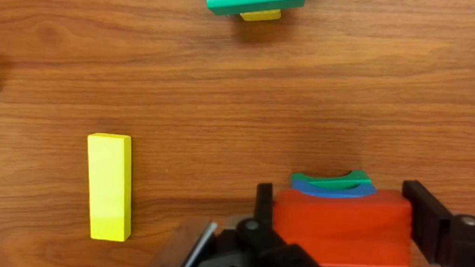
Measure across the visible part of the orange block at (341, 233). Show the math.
Real span ~ 3.1 cm
Edges: (341, 266), (342, 198)
Span in pixels = sqrt((342 - 341)**2 + (266 - 198)**2) = 68 px
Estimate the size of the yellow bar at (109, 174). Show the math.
Real span ~ 9.2 cm
Edges: (109, 134), (109, 240)
Span in pixels = 240 - 134 = 106 px
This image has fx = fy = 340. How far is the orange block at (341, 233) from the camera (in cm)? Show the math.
Distance = focal length * real span / span in pixels = 340 * 3.1 / 68 = 15.5 cm
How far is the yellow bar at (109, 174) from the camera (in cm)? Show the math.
Distance = focal length * real span / span in pixels = 340 * 9.2 / 106 = 29.5 cm
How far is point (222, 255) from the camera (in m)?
0.112
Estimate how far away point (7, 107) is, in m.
0.291
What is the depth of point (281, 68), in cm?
27.6
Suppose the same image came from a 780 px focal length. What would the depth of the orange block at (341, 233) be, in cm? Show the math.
Distance = focal length * real span / span in pixels = 780 * 3.1 / 68 = 35.6 cm
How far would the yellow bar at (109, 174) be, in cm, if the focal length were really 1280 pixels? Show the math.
Distance = focal length * real span / span in pixels = 1280 * 9.2 / 106 = 111.1 cm
